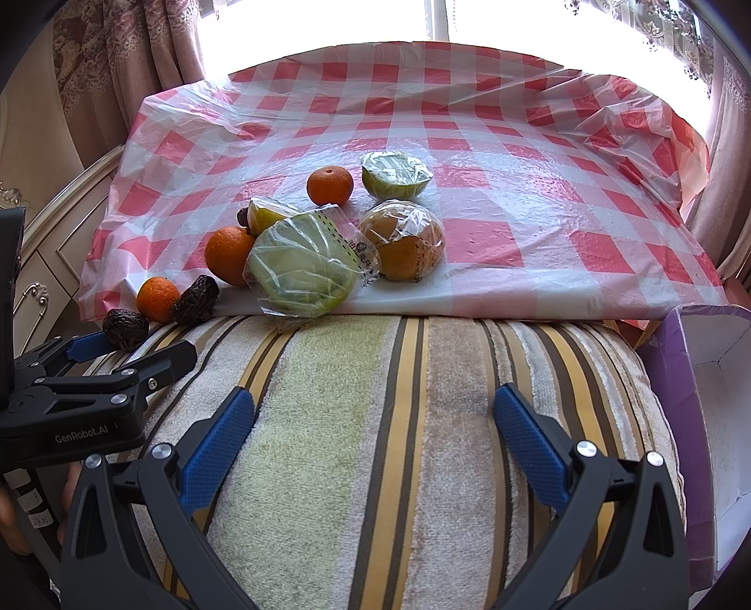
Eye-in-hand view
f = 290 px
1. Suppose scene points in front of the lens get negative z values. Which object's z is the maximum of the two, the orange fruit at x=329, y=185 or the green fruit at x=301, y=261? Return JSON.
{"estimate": "the green fruit"}
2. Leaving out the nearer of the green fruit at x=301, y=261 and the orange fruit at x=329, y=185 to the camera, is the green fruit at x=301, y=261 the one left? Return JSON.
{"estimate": "no"}
